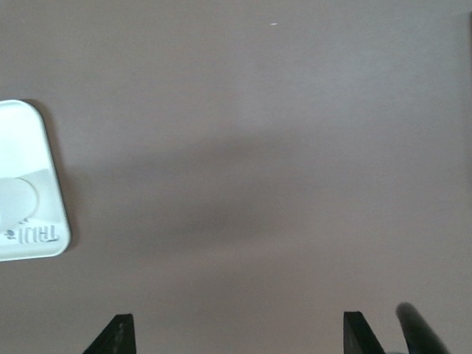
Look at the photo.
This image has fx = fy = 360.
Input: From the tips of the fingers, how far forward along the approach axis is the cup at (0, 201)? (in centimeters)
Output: Approx. 27.4 centimetres.
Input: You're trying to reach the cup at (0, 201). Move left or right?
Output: Left.
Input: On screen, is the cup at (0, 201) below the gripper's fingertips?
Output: No.
